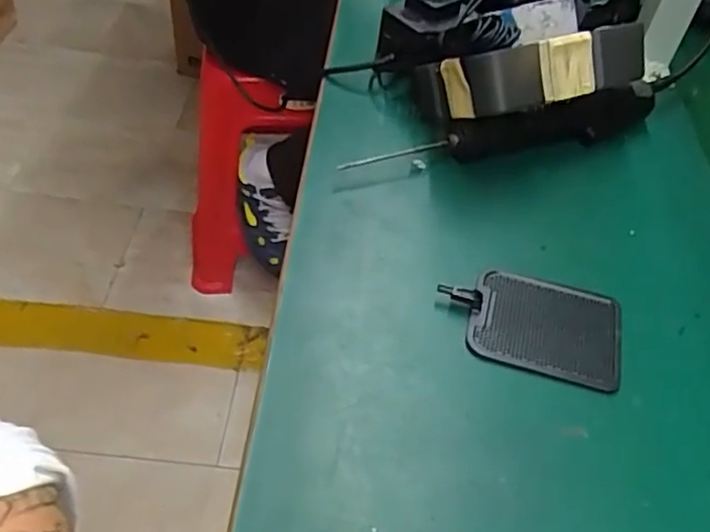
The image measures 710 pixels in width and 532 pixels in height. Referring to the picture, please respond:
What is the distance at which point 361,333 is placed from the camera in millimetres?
429

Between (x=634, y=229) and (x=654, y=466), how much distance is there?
20.1 cm

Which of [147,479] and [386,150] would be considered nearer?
[386,150]

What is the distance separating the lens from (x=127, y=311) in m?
1.381

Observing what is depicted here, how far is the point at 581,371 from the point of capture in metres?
0.418

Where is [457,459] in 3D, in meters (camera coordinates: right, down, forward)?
(0.058, 0.109, 0.376)

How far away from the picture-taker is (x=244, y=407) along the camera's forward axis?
4.001ft

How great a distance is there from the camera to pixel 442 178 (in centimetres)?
53.7

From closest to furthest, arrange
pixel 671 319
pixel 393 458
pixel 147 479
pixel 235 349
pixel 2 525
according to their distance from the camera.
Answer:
pixel 2 525 < pixel 393 458 < pixel 671 319 < pixel 147 479 < pixel 235 349

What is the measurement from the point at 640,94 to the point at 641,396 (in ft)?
0.978

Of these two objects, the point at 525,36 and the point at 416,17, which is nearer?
the point at 525,36

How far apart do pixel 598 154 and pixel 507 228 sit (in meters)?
0.138

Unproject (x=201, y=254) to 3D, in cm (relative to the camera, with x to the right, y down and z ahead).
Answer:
(-32.9, -2.5, 143.7)

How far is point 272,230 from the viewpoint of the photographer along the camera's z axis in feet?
4.005

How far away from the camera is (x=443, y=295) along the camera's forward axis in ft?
1.475

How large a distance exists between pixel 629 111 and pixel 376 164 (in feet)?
0.779

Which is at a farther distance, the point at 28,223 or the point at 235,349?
the point at 28,223

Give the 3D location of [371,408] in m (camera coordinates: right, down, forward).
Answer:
(0.010, 0.084, 0.393)

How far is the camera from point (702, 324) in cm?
46.3

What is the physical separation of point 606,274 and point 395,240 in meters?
0.153

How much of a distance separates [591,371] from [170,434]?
0.921 metres

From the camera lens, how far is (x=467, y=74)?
50.3 centimetres

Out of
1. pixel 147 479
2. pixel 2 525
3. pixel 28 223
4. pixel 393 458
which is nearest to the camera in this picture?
pixel 2 525
